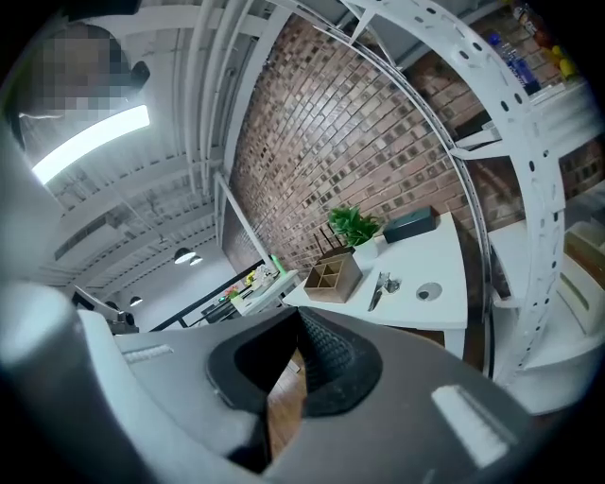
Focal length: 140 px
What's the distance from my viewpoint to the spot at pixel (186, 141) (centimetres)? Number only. 112.7
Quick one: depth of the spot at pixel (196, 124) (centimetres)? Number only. 125.1
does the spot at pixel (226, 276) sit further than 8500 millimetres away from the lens No.
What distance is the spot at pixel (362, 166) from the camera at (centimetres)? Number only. 70.4
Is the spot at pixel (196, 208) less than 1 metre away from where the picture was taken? No.
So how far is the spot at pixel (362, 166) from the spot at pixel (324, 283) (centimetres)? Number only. 64.3
